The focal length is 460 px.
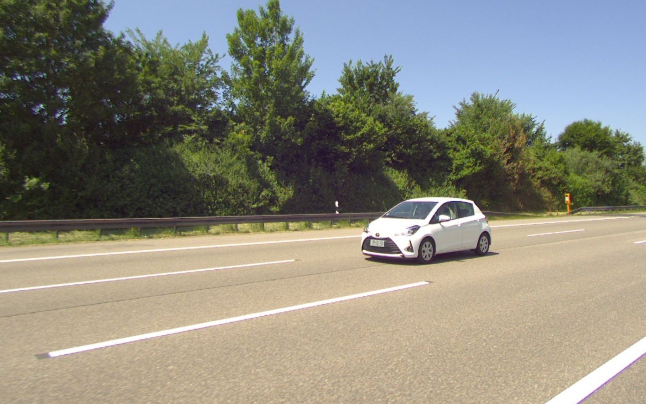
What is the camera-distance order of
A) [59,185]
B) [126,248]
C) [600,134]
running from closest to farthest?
[126,248], [59,185], [600,134]

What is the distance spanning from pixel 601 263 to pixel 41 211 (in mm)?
20328

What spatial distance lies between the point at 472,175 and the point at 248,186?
74.7 feet

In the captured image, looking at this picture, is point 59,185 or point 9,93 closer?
point 59,185

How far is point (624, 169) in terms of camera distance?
71.1 meters

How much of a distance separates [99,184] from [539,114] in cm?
6304

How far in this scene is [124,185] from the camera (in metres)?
21.9

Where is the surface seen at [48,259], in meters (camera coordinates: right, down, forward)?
(-6.38, 1.28, 10.55)

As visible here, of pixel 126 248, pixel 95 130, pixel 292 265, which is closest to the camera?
pixel 292 265

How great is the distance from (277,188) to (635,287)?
21574mm

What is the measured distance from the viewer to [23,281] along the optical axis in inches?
309

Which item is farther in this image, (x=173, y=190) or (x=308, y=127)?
(x=308, y=127)

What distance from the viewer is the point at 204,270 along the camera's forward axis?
921cm

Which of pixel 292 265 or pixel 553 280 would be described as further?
pixel 292 265

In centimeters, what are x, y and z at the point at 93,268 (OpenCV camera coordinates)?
(-472, 132, 935)

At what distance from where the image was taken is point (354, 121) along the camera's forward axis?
108 ft

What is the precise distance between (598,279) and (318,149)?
2586 centimetres

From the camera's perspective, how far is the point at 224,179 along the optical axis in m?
25.7

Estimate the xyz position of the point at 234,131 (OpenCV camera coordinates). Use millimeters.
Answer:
(-5148, -3972, 26630)

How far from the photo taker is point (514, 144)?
154 ft

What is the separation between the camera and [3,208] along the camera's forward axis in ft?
60.8

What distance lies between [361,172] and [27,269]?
91.7ft

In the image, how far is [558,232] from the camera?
64.7ft
